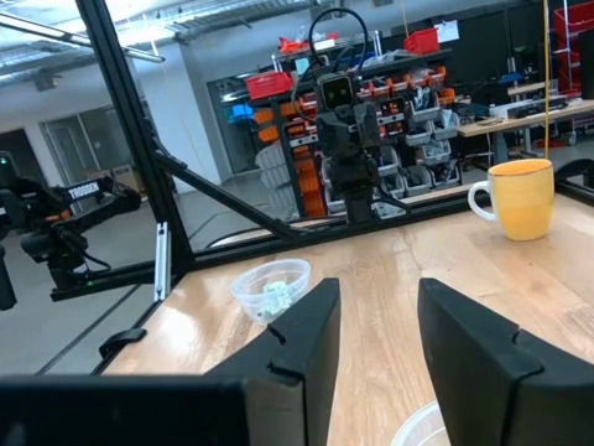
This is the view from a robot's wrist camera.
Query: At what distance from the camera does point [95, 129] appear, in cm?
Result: Maybe 526.7 cm.
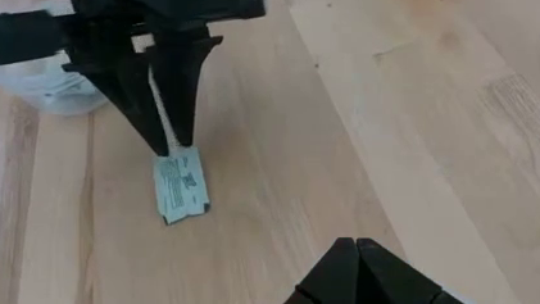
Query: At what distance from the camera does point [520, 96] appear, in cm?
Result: Maybe 28.5 cm.
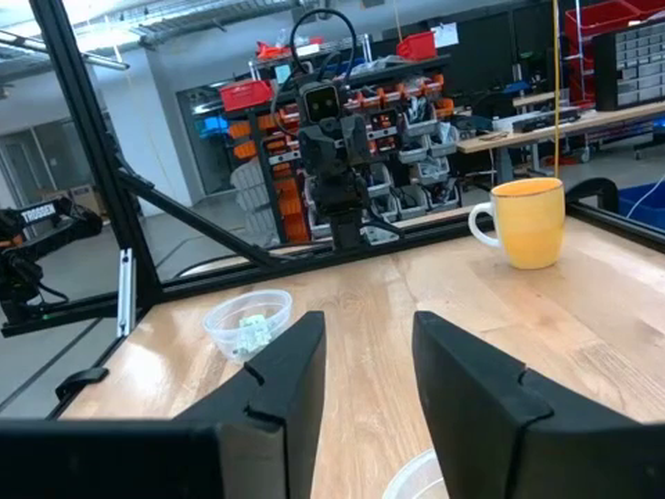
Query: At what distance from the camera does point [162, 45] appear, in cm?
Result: Maybe 500.9 cm.
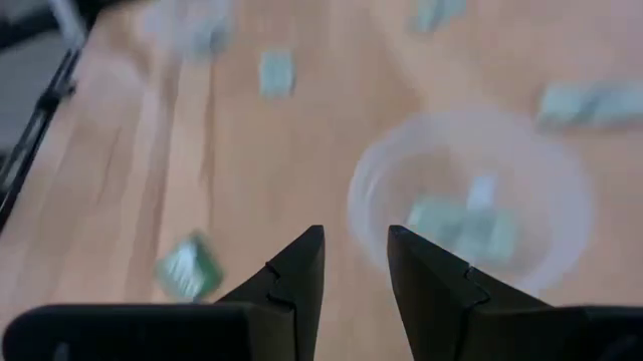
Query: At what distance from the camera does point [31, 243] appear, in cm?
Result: Maybe 29.0 cm.
